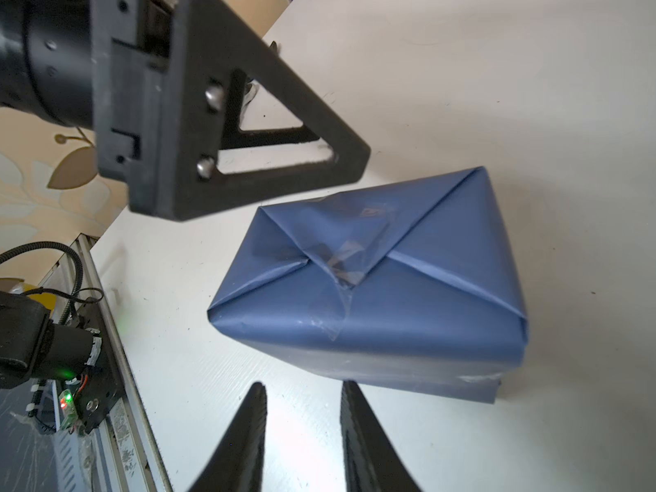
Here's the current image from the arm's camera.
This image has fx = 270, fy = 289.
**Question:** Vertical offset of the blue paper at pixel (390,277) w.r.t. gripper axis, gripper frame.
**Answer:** up by 0.022 m

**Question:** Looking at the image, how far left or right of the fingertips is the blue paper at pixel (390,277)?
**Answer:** right by 0.038 m

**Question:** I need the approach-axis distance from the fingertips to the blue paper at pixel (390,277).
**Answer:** about 0.034 m

